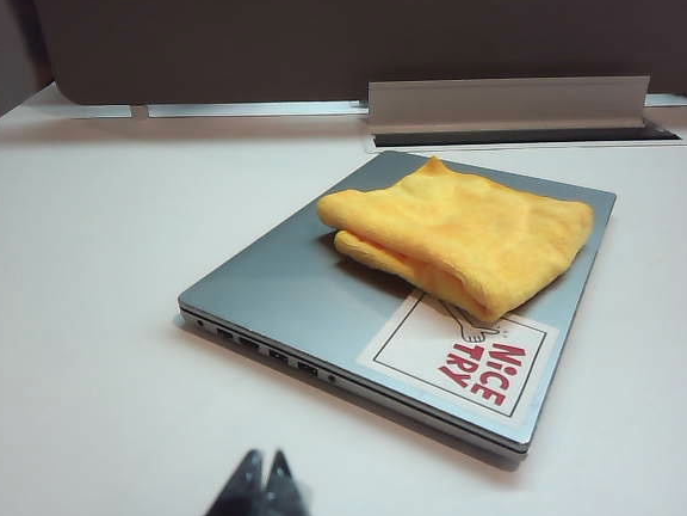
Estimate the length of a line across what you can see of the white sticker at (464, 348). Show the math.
Actual size ≈ 8.9 cm
Edge pixels: (392, 318), (538, 380)
Size in pixels = √((538 - 392)² + (380 - 318)²) = 159 px
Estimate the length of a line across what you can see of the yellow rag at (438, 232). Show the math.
Actual size ≈ 17.6 cm
Edge pixels: (323, 197), (563, 271)
Size in pixels = √((563 - 323)² + (271 - 197)²) = 251 px
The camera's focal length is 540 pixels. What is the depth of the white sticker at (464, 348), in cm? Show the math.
Distance from the camera = focal length × actual size / size in pixels = 540 × 8.9 / 159 = 30.2 cm
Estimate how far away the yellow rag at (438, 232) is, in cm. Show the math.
Distance from the camera = focal length × actual size / size in pixels = 540 × 17.6 / 251 = 37.9 cm
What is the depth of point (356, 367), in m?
0.30
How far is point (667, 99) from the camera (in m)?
0.82
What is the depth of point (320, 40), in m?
0.73
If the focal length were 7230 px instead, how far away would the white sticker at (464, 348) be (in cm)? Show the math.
Distance from the camera = focal length × actual size / size in pixels = 7230 × 8.9 / 159 = 404.7 cm
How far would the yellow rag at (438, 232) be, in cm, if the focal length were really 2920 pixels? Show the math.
Distance from the camera = focal length × actual size / size in pixels = 2920 × 17.6 / 251 = 204.7 cm
